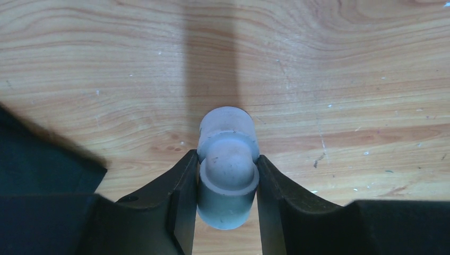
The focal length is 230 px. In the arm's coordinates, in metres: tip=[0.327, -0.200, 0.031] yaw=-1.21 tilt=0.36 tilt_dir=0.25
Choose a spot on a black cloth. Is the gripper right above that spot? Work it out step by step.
Black cloth: pixel (44, 169)
Spot straight below the gripper: (228, 158)
Error right in the picture ≈ -0.125 m
Error up in the picture ≈ -0.012 m
Picture right, in the arm's axes = (cos(yaw), sin(yaw)) = (cos(-1.21), sin(-1.21)) = (0.353, -0.936)
Picture up, in the arm's axes = (-sin(yaw), cos(yaw)) = (0.936, 0.353)
Move = error right × picture right + error up × picture up = -0.125 × (0.353, -0.936) + (-0.012) × (0.936, 0.353) = (-0.055, 0.113) m
Target = tip + move = (0.327, -0.200) + (-0.055, 0.113) = (0.272, -0.087) m
Length of the move = √((-0.055)² + 0.113²) = 0.126 m
Lined up (within 0.02 m)? 0.126 ≥ 0.02, so no
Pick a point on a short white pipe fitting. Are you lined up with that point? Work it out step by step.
Short white pipe fitting: pixel (228, 148)
Spot straight below the gripper: (228, 158)
Error right in the picture ≈ 0.000 m
Error up in the picture ≈ 0.020 m
Picture right, in the arm's axes = (cos(yaw), sin(yaw)) = (cos(-1.21), sin(-1.21)) = (0.353, -0.936)
Picture up, in the arm's axes = (-sin(yaw), cos(yaw)) = (0.936, 0.353)
Move = error right × picture right + error up × picture up = 0.000 × (0.353, -0.936) + 0.020 × (0.936, 0.353) = (0.019, 0.007) m
Target = tip + move = (0.327, -0.200) + (0.019, 0.007) = (0.346, -0.193) m
Length of the move = √(0.019² + 0.007²) = 0.02025 m
Lined up (within 0.02 m)? 0.02025 ≥ 0.02, so no
